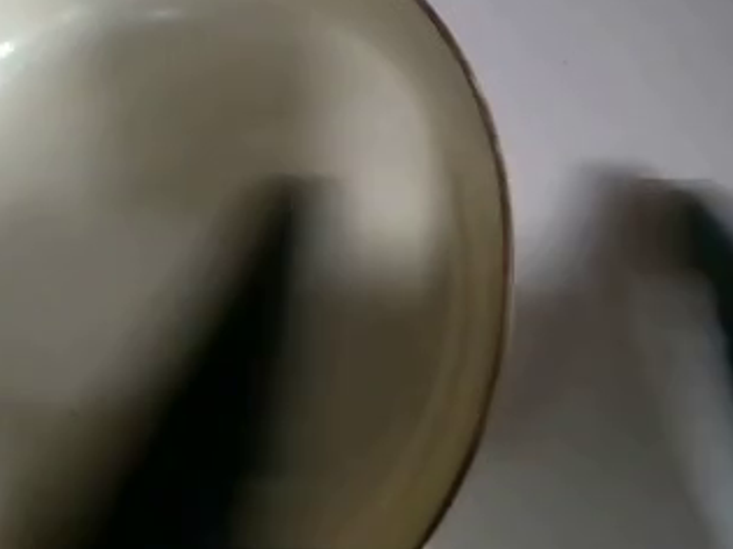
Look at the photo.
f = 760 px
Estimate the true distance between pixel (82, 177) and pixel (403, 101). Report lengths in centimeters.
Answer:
about 6.9 cm
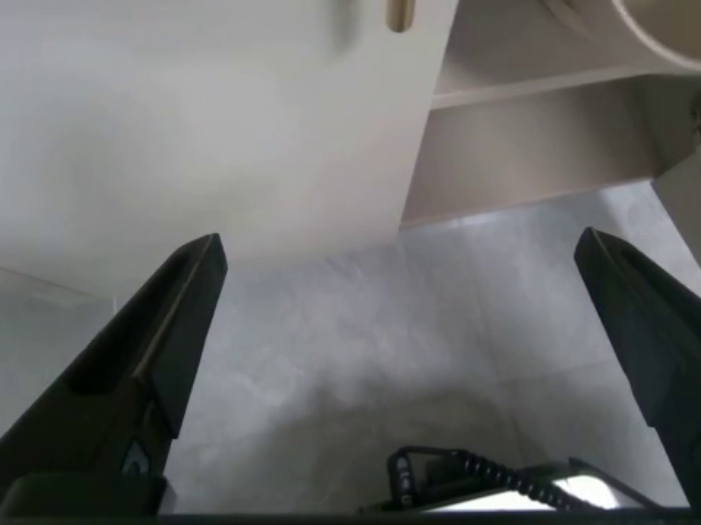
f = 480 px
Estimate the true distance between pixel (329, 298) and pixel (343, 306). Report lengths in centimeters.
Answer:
about 2.6 cm
